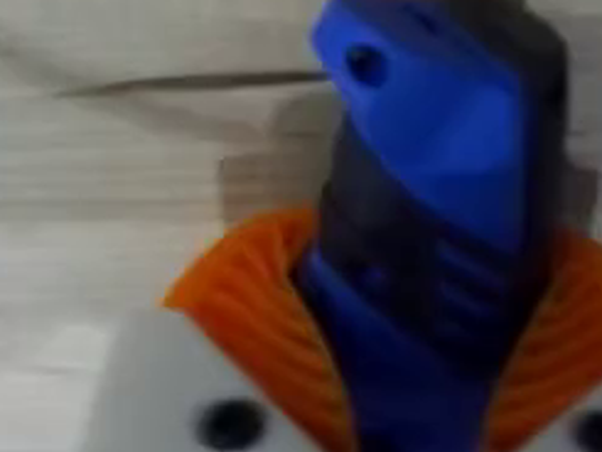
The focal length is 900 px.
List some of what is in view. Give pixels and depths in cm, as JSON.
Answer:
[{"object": "blue screwdriver", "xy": [431, 234], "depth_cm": 15.9}]

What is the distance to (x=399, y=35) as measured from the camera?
147 millimetres

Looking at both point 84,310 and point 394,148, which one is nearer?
point 394,148

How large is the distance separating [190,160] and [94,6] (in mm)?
37

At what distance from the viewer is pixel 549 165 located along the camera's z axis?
0.16 m

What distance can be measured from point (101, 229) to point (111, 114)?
3.0 cm

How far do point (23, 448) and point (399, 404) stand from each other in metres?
0.12

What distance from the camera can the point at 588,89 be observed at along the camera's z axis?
17.5 cm

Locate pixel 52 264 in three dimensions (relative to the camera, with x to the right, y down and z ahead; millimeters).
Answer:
(-56, 9, 212)

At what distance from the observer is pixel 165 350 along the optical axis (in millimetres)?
155

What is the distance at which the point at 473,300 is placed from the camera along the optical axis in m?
0.16

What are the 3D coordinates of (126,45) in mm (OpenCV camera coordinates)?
(-34, -35, 178)

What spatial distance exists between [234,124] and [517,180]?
0.205 ft

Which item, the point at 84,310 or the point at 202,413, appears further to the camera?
the point at 84,310

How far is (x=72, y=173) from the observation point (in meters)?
0.20

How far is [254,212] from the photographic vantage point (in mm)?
199

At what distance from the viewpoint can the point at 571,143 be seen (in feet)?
0.60

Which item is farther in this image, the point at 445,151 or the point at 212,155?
the point at 212,155
